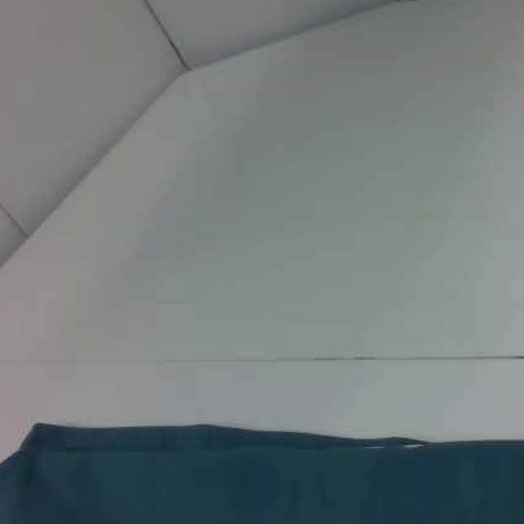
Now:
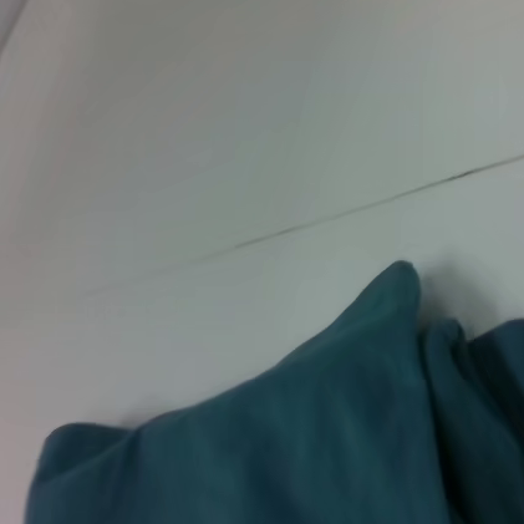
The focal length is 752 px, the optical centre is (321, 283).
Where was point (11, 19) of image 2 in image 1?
[156, 96]
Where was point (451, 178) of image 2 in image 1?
out of view
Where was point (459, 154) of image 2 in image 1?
out of view
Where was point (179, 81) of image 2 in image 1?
[296, 196]
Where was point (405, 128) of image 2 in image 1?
[492, 299]
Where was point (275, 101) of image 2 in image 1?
[379, 239]
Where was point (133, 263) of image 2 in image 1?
[214, 345]
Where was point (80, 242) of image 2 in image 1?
[169, 311]
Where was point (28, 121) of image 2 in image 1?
[148, 190]
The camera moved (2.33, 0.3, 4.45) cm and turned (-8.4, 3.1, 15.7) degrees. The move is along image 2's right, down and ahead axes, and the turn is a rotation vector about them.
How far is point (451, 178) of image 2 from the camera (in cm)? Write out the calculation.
In image 1: out of view, so can't triangulate
Depth by eye ≈ 38.6 cm
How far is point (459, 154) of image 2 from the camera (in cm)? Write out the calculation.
In image 1: out of view, so can't triangulate
Depth by eye ≈ 38.7 cm
